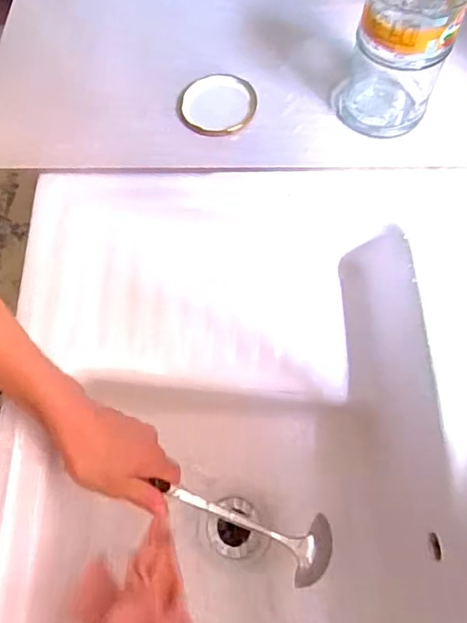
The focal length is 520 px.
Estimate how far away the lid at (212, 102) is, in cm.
54.9
